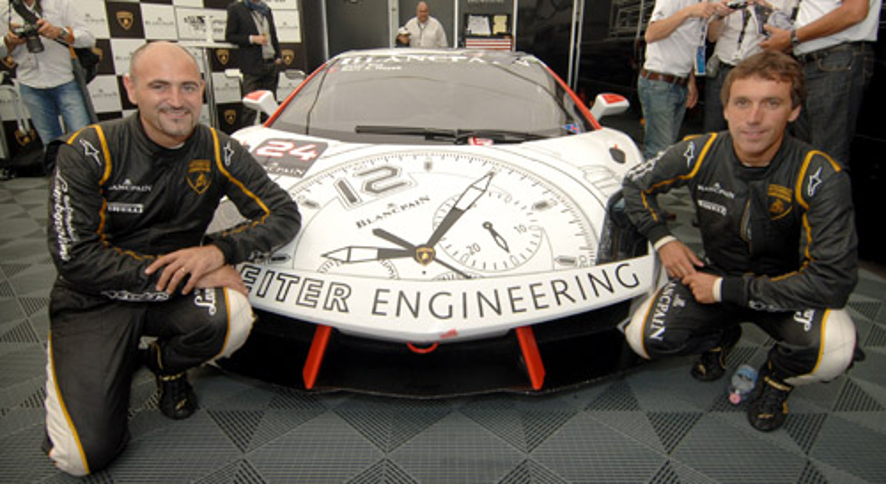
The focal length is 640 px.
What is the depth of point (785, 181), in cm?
226.2
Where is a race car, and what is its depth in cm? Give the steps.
Position in the image: (440, 220)
Endpoints: (213, 227), (621, 206)
Size in the image = √((621 − 213)² + (227 − 206)²) = 409 px
Physical size ≈ 157.8 cm
Depth = focal length × physical size / size in the image = 640 × 157.8 / 409 = 246.9 cm
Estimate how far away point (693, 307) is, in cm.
239.1
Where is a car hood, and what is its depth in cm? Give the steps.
Position in the image: (443, 234)
Endpoints: (213, 227), (652, 256)
Size in the image = √((652 − 213)² + (256 − 227)²) = 440 px
Physical size ≈ 161.6 cm
Depth = focal length × physical size / size in the image = 640 × 161.6 / 440 = 235.1 cm
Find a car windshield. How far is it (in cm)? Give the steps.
Position in the image: (431, 98)
Endpoints: (282, 112), (573, 101)
Size in the image = √((573 − 282)² + (112 − 101)²) = 291 px
Physical size ≈ 150.2 cm
Depth = focal length × physical size / size in the image = 640 × 150.2 / 291 = 330.3 cm
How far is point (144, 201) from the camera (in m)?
2.270
